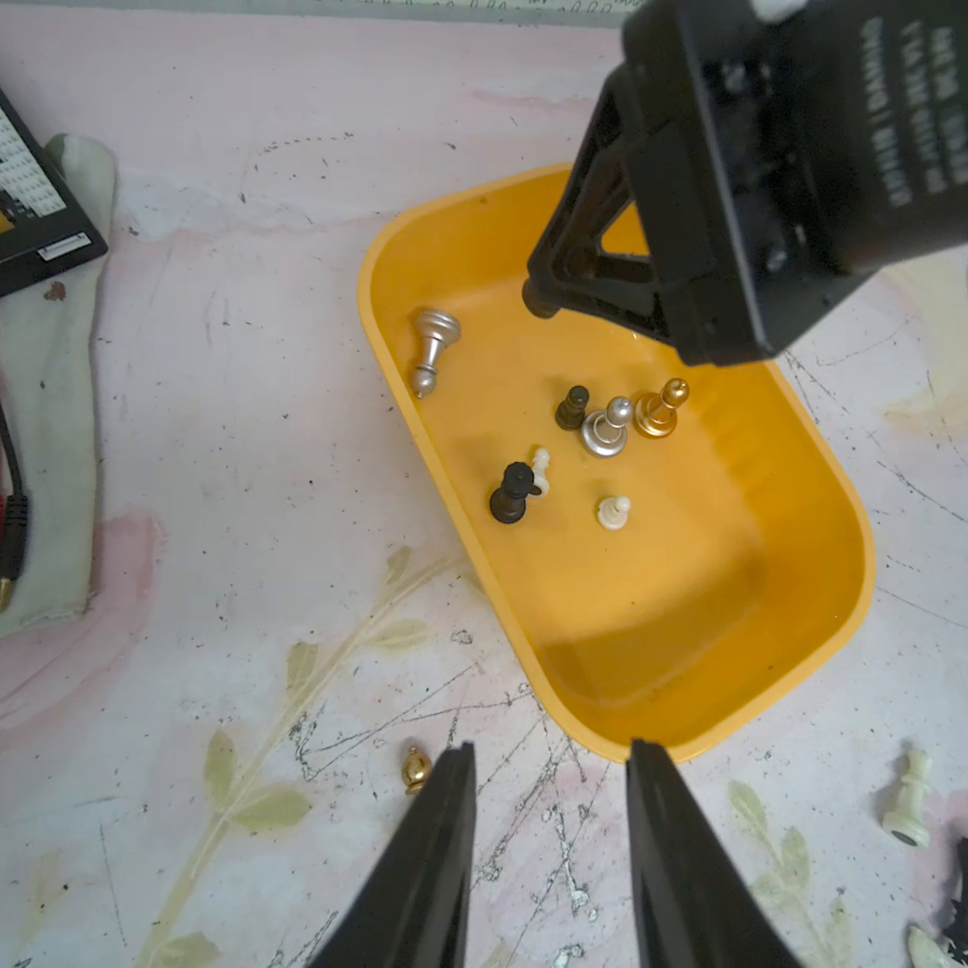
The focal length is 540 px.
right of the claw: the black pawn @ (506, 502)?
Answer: No
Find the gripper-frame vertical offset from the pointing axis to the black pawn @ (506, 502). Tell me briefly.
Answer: Go 4.1 centimetres down.
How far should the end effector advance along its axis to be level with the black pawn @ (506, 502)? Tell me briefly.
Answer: Around 16.2 centimetres to go.
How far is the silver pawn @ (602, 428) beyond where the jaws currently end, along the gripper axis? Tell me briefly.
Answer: About 20.0 centimetres along the axis.
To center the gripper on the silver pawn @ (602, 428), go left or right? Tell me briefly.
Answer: Right!
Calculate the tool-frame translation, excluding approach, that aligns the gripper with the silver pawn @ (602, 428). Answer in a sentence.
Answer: The gripper should go 2.6 centimetres to the right and 2.2 centimetres down.
